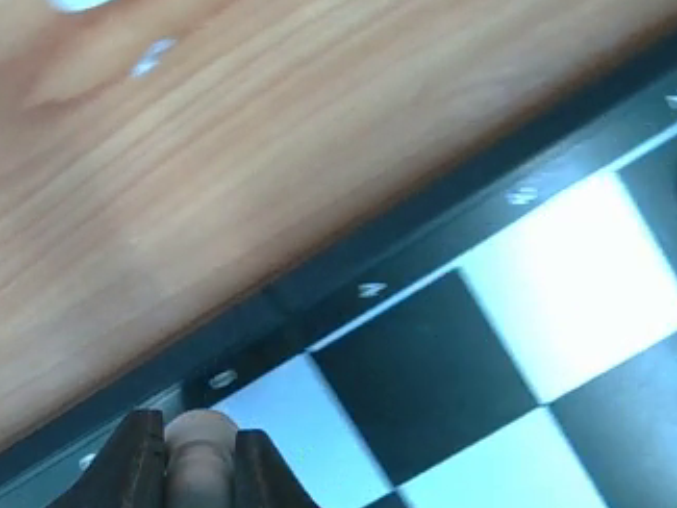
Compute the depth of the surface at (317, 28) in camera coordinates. 182 mm
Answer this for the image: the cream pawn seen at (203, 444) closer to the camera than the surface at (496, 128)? yes
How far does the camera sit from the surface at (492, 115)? 185 mm
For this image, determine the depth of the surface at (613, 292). 174 mm
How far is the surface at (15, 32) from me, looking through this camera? 178 mm
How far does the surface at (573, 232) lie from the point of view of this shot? 172 mm
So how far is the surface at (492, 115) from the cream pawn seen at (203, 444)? 90 mm
